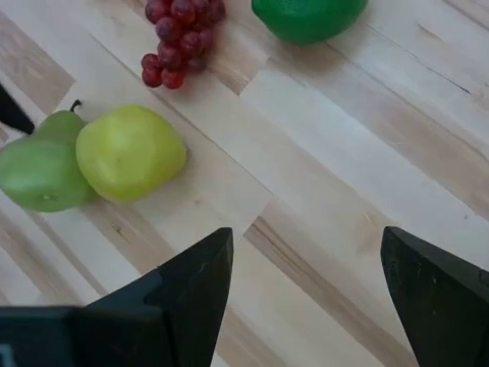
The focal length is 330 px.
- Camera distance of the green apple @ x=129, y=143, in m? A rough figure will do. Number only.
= 0.24
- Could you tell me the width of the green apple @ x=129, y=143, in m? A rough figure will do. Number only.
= 0.07
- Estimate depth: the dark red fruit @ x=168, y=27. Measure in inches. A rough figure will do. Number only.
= 10
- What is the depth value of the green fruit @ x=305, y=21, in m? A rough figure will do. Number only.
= 0.23
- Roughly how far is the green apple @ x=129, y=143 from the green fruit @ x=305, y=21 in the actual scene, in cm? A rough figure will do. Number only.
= 15
